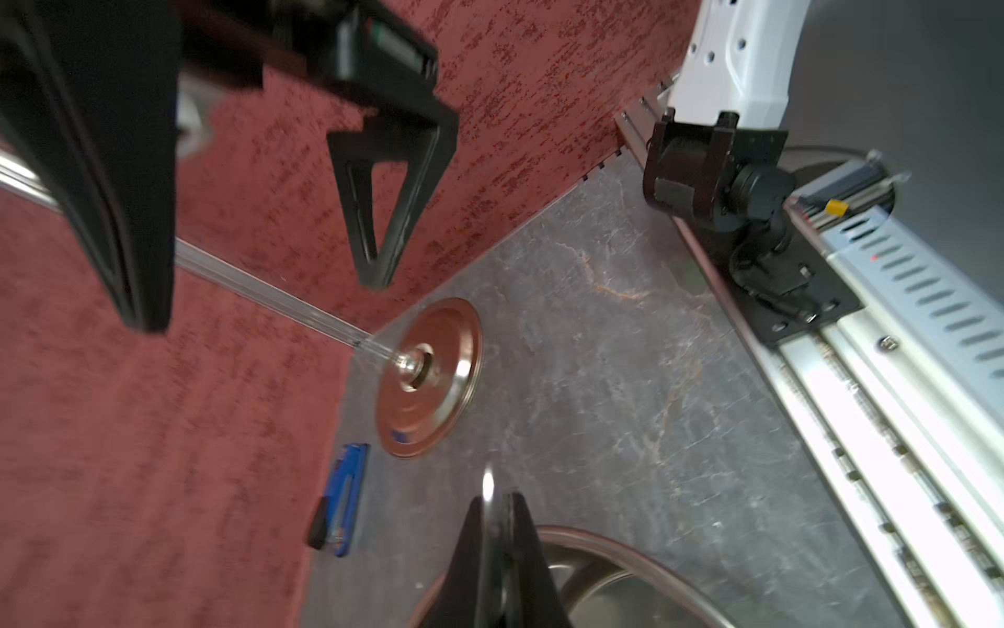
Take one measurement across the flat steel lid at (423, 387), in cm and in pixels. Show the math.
Actual size ≈ 26.3 cm
Opposite edges: (384, 449), (474, 308)
Size in the image = √((474 − 384)² + (449 − 308)²) = 167 px
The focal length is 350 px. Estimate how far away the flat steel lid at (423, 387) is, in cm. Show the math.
Distance = focal length × actual size ÷ size in the image = 350 × 26.3 ÷ 167 = 55.1 cm
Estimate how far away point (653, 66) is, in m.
0.516
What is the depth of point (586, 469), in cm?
35.7
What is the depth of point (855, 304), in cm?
26.7
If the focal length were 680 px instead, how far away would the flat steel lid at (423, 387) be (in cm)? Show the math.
Distance = focal length × actual size ÷ size in the image = 680 × 26.3 ÷ 167 = 107.1 cm
